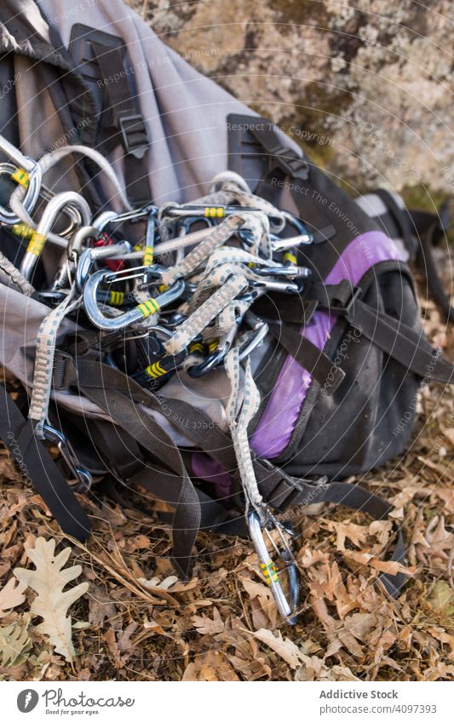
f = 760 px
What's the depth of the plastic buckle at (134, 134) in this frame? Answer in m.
0.684 metres
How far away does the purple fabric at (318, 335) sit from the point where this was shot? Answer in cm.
68.3 centimetres
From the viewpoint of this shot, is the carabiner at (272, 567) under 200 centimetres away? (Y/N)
Y
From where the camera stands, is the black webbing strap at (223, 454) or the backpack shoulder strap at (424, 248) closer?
the black webbing strap
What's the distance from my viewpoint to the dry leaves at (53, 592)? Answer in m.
0.599 metres
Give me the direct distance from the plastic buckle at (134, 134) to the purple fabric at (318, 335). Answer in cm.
24.5 centimetres
